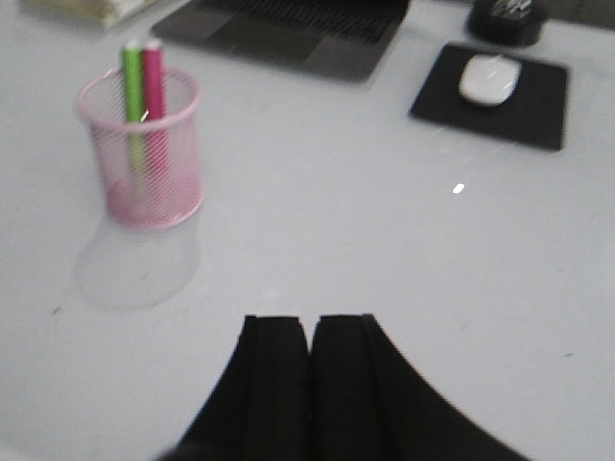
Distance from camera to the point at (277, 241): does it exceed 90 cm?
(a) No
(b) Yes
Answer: a
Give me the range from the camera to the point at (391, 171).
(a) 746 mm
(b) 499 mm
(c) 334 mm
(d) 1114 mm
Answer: b
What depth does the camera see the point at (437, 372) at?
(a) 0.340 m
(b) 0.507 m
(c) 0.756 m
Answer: a
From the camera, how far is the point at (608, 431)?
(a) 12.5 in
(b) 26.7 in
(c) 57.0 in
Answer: a
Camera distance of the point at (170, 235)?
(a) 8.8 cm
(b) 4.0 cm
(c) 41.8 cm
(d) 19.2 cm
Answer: c
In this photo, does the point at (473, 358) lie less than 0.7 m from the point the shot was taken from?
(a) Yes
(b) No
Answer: a
